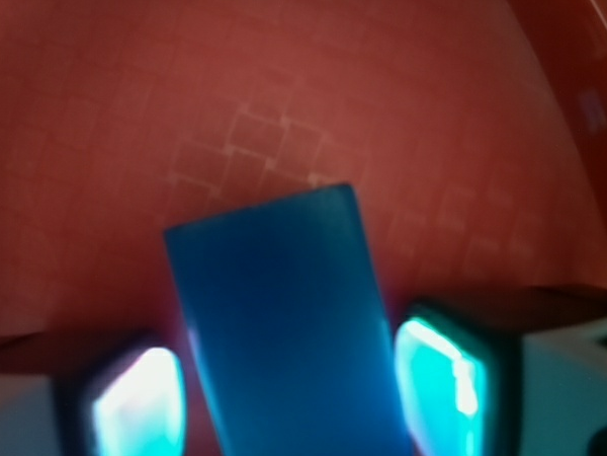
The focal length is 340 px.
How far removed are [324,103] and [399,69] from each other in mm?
18

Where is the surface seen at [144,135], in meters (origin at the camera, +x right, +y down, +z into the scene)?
(-0.034, -0.020, 0.068)

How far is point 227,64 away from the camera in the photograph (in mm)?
69

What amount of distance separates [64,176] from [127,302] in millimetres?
30

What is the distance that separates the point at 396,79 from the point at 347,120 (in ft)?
0.047

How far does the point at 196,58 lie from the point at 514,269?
0.085 metres

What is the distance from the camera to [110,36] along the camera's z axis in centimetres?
6.6

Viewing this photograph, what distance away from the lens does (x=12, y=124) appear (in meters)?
0.065

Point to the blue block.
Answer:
[285,336]

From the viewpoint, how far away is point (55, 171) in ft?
0.217

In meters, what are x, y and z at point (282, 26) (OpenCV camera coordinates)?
(-0.004, -0.043, 0.070)

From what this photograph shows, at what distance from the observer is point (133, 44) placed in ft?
0.220

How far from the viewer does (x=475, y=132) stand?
2.96 inches

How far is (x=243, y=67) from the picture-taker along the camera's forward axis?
0.070 meters

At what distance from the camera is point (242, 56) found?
0.228 feet
